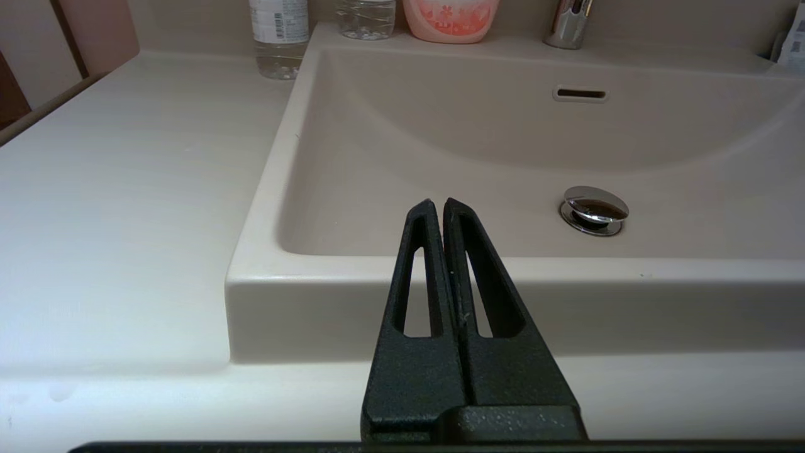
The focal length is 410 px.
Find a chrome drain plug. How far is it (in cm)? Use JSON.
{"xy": [594, 211], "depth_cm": 40.8}
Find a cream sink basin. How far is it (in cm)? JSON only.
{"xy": [423, 120], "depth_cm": 45.1}
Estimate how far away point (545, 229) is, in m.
0.406
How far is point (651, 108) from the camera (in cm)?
46.7
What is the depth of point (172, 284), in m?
0.234
